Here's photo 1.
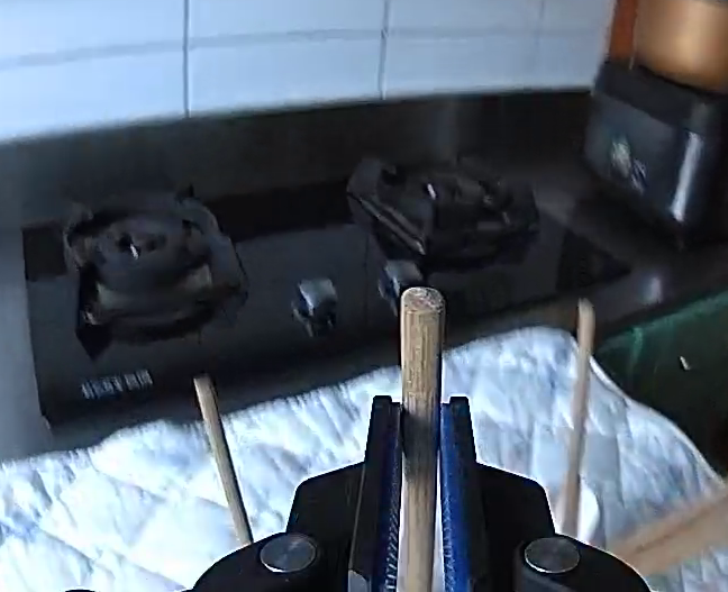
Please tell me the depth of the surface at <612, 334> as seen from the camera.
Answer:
Roughly 832 mm
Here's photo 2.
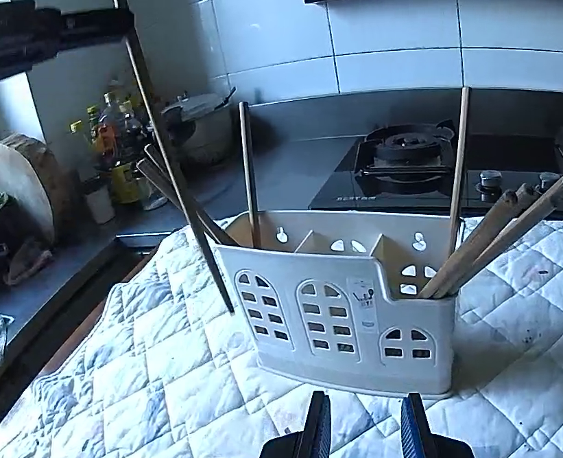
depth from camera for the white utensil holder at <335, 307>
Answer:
Roughly 314 mm
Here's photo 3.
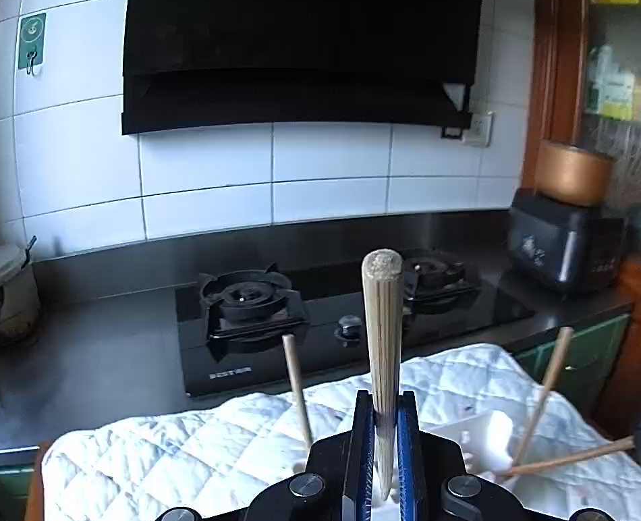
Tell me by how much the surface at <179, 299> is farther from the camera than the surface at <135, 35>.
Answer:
Roughly 199 mm
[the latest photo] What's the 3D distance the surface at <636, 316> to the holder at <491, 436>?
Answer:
Roughly 945 mm
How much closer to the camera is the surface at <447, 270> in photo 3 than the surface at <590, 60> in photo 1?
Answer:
348 mm
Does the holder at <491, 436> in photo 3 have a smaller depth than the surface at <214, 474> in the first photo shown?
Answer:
Yes
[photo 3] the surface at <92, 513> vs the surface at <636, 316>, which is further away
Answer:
The surface at <636, 316>
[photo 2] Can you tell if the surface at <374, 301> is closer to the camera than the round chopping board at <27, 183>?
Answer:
Yes
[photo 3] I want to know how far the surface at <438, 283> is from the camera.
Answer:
Roughly 949 mm
